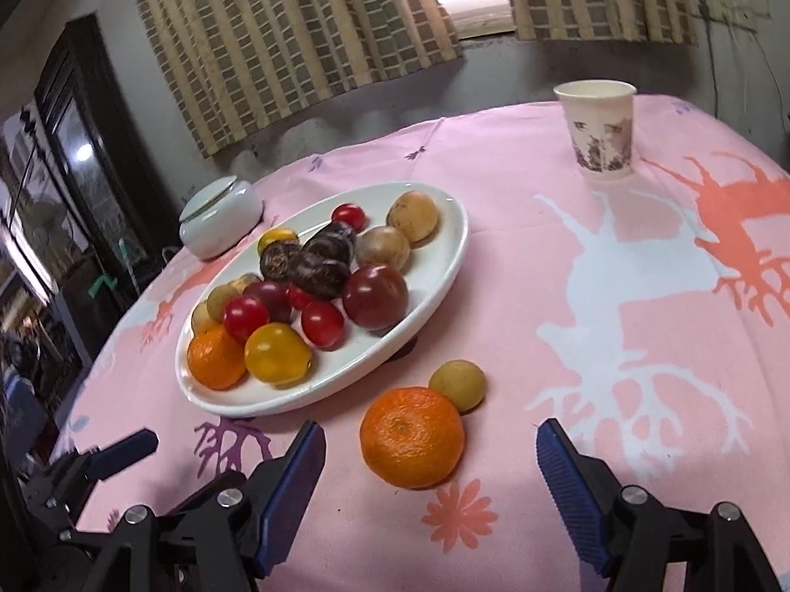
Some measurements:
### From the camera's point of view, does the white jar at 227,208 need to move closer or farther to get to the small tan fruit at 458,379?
Closer

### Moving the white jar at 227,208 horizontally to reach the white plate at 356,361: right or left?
Right

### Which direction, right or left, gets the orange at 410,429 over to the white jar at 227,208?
Left

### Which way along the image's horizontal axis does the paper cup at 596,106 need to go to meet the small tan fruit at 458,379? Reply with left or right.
Left

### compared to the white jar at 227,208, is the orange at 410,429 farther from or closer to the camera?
Closer

